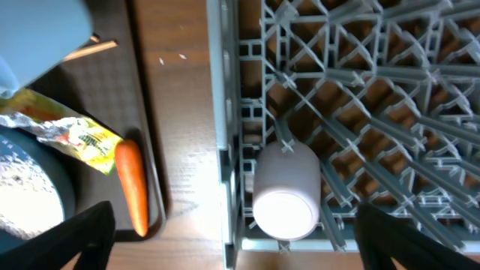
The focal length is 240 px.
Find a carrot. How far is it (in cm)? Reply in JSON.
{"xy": [129, 162], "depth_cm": 29.1}
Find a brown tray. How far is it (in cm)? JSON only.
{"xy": [92, 82], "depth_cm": 29.1}
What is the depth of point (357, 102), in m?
0.260
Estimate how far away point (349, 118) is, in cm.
28.4
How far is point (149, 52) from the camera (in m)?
0.279
